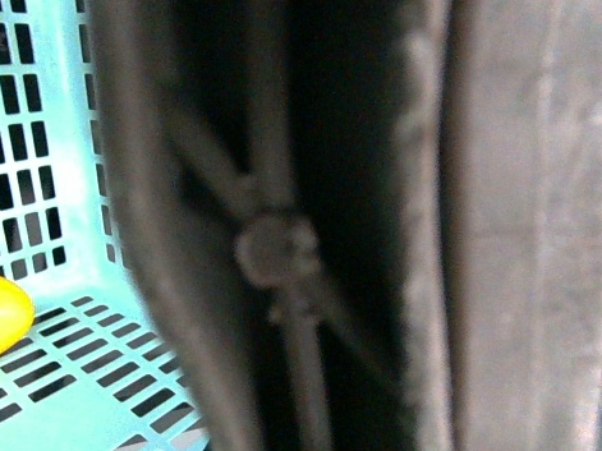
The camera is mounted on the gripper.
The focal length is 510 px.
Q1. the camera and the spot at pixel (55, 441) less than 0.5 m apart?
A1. yes

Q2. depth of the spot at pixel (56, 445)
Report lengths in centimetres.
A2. 22.2 cm

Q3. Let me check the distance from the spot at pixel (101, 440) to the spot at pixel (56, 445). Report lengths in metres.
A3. 0.020 m

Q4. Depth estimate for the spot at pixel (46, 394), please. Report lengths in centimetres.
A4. 25.0 cm

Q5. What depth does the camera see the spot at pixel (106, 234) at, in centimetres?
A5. 32.5 cm

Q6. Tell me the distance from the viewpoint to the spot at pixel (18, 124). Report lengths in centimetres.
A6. 28.3 cm

